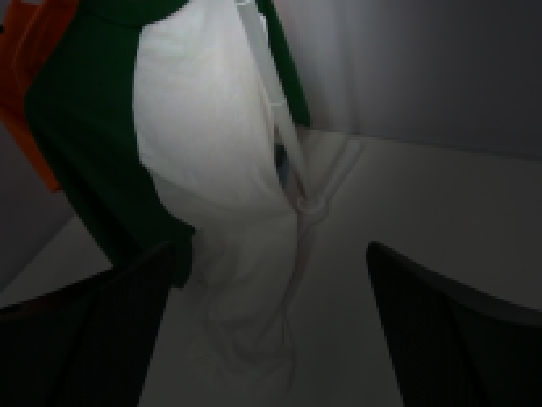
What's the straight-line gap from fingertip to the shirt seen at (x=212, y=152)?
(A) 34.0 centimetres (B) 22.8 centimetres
(A)
